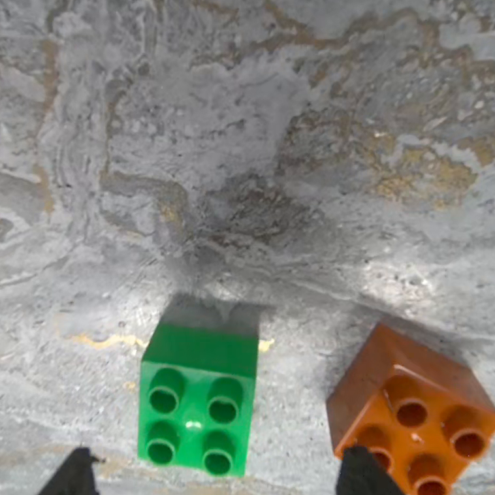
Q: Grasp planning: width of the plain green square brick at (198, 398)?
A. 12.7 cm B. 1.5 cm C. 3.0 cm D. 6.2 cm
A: C.
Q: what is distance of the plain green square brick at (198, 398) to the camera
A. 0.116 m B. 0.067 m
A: A.
